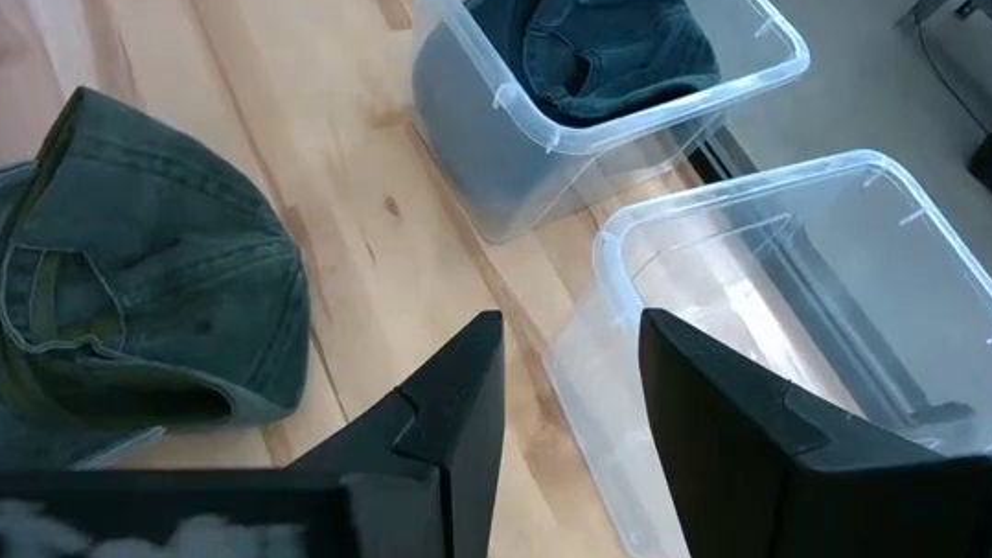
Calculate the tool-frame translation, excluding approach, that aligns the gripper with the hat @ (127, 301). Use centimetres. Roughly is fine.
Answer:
It's 23 cm to the left and 9 cm down.
